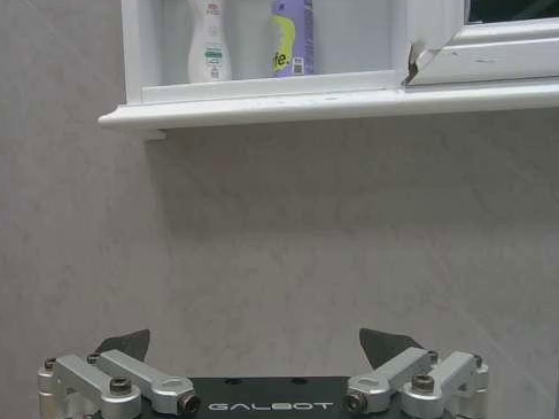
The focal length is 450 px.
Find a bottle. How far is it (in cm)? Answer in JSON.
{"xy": [293, 5], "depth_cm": 47.5}
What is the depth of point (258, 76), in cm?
54.1
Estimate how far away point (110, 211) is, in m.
0.577
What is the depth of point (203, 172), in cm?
55.5
